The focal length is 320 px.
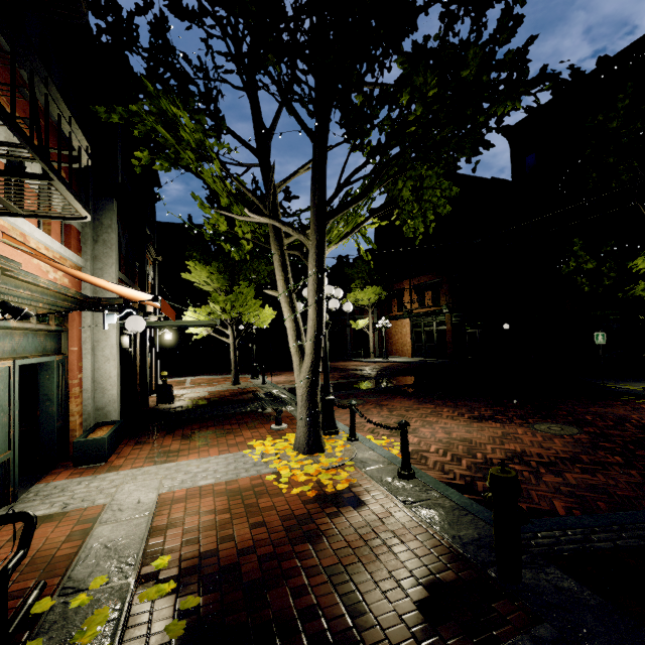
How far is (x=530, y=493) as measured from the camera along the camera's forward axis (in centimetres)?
473

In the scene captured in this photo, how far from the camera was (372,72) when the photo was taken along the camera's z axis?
3168 millimetres

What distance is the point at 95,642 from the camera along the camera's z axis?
248 cm

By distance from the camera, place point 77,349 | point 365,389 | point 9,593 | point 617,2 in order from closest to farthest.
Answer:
point 9,593, point 77,349, point 365,389, point 617,2

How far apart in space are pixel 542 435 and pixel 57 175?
9.30m

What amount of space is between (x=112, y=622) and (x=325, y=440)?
15.3 feet

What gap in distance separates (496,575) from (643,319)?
16.8m

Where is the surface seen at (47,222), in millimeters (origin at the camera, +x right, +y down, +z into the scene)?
(-5076, -1853, 5961)

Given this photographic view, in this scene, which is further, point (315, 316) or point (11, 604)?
point (315, 316)

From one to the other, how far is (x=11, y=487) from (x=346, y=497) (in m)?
4.94

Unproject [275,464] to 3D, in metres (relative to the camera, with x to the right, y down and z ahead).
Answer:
(-0.84, 2.55, 5.81)

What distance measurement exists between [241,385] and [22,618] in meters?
13.3

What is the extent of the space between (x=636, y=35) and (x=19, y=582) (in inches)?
4840

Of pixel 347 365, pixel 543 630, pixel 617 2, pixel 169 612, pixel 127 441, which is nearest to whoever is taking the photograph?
pixel 543 630

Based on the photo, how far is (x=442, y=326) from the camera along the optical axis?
25.0 metres

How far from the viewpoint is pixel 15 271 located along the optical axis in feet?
13.7

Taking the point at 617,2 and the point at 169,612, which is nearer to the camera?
the point at 169,612

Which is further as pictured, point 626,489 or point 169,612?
point 626,489

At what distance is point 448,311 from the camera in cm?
2384

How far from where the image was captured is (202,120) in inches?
247

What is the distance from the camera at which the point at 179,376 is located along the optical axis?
74.0ft

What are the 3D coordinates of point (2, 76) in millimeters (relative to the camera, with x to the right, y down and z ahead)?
(-4535, -3492, 4570)

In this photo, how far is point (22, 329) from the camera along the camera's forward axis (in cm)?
525
